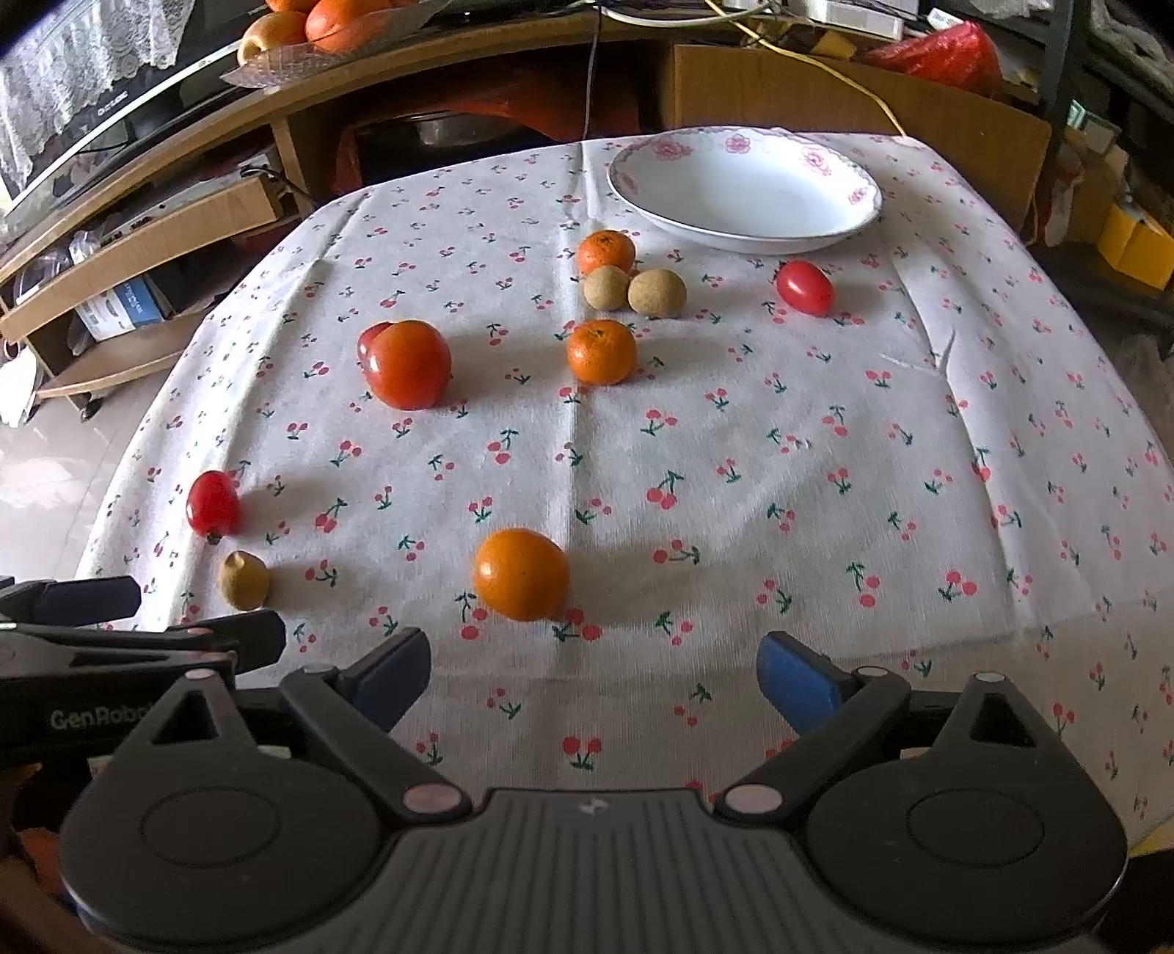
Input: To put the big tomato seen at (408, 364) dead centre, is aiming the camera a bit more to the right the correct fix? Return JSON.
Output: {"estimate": "no"}
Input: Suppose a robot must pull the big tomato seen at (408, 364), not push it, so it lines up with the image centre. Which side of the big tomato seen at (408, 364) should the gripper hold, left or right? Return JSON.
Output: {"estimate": "right"}
